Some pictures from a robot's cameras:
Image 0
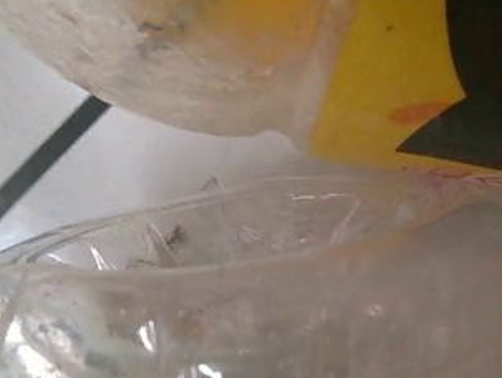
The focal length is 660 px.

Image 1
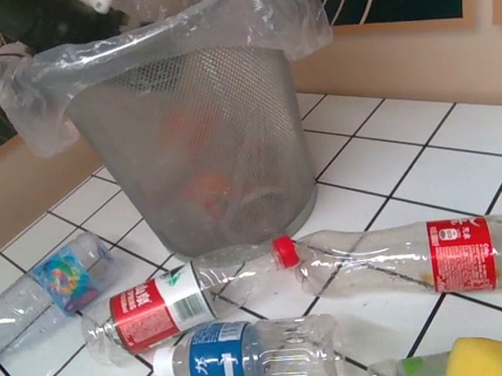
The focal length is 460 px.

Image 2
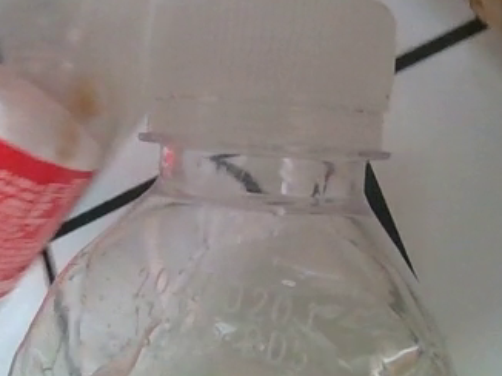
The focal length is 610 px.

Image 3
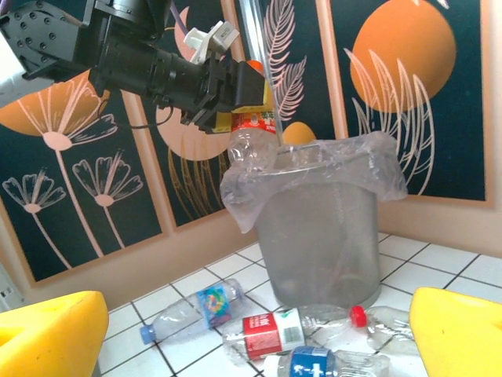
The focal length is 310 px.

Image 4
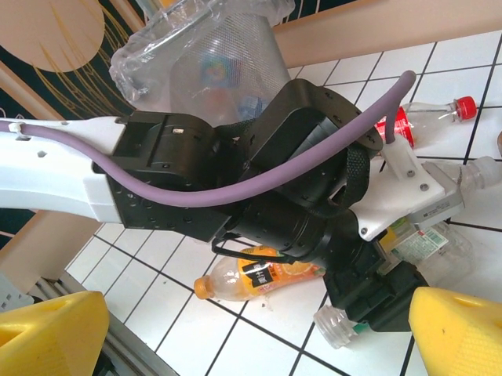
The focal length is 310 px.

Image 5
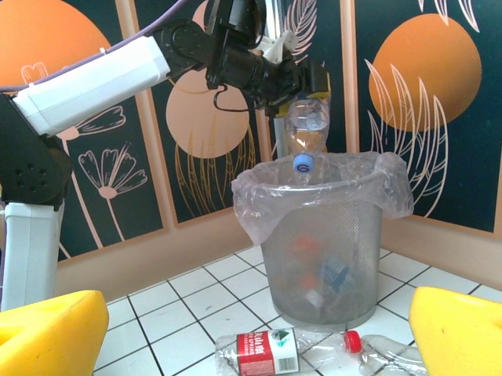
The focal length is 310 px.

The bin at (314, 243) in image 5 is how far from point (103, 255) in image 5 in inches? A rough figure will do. 22 inches.
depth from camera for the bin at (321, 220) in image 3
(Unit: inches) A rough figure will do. 19 inches.
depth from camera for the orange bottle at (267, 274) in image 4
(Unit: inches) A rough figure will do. 15 inches.
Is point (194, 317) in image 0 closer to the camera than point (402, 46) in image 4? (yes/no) Yes.
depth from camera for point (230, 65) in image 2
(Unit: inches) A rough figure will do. 3 inches.
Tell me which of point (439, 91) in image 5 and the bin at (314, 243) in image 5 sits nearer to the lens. The bin at (314, 243) in image 5.
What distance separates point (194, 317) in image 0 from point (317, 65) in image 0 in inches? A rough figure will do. 2 inches.
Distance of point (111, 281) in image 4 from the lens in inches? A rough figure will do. 23 inches.
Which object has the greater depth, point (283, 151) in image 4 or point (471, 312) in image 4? Point (283, 151) in image 4.
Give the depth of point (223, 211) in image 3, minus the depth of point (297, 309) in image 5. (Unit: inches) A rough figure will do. 16 inches.
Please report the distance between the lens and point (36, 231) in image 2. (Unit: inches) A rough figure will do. 6 inches.
